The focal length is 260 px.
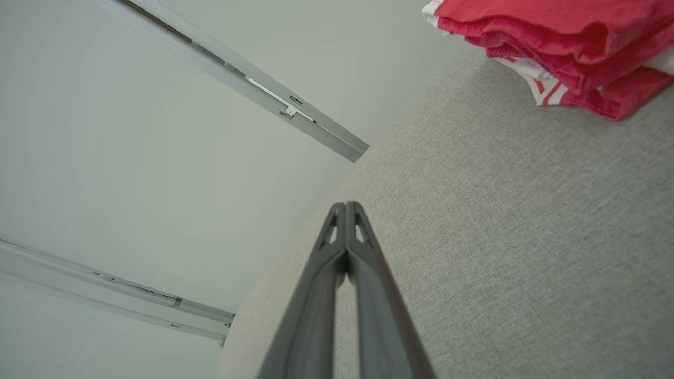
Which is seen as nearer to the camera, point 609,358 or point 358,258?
point 358,258

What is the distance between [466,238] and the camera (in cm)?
18.9

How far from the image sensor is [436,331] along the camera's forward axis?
176 mm

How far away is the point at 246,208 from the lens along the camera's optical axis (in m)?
0.886

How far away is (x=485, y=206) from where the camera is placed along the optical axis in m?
0.188

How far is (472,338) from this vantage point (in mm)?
156

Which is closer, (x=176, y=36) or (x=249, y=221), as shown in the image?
(x=176, y=36)

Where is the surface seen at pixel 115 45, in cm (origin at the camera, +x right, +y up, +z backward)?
(-51.6, 33.0, -58.3)

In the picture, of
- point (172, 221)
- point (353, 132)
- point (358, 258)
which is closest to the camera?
point (358, 258)

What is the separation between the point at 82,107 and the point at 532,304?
97.5cm

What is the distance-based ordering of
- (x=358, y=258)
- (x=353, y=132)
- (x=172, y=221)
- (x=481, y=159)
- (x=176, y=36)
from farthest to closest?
(x=172, y=221) > (x=353, y=132) > (x=176, y=36) > (x=481, y=159) > (x=358, y=258)

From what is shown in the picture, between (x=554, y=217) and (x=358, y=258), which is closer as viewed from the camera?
(x=358, y=258)

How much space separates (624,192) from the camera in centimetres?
12.6

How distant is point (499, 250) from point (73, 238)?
1.317 metres

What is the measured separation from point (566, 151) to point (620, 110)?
0.033m

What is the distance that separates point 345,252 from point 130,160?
922 millimetres

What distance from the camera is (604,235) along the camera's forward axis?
0.412 feet

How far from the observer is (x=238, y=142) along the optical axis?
0.750 meters

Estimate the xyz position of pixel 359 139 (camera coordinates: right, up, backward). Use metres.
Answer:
(0.068, 0.136, -0.752)

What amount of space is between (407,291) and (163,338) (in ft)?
4.202

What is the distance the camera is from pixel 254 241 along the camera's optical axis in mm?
975

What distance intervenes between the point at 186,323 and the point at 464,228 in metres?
1.336

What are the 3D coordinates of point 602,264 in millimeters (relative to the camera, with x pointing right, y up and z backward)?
(130, -38, -122)
